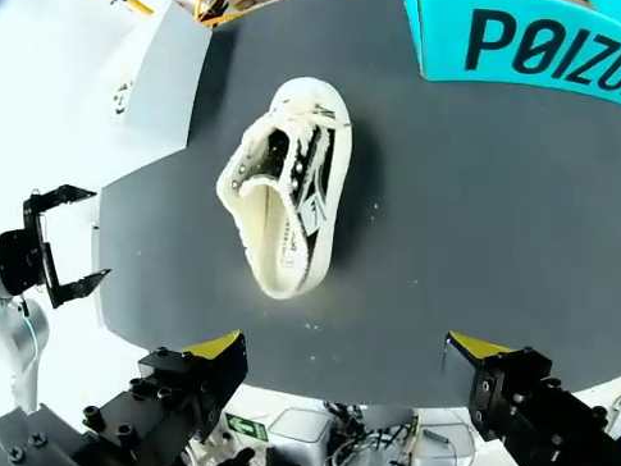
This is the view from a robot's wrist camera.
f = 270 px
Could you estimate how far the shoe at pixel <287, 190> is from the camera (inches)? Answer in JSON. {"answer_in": 8.9}
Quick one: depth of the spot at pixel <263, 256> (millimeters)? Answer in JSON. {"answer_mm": 298}
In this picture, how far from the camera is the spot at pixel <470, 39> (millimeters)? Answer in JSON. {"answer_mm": 181}
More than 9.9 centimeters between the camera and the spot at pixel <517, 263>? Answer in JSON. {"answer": true}
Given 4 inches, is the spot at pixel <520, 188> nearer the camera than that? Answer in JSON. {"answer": false}
